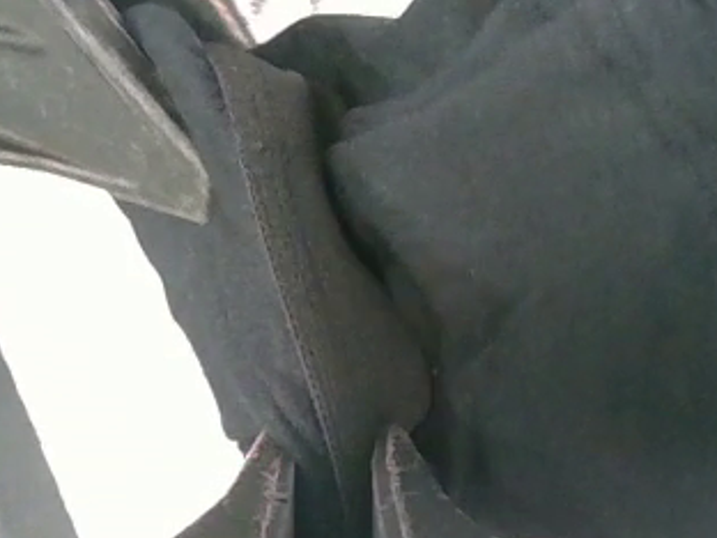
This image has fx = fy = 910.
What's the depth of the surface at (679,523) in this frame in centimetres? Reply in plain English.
Estimated at 14.0 cm.
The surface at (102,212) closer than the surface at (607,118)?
Nope
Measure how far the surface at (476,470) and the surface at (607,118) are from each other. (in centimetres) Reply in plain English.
Looks like 6.3 cm.
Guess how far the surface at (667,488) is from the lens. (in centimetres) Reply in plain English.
It's 14.0 cm away.
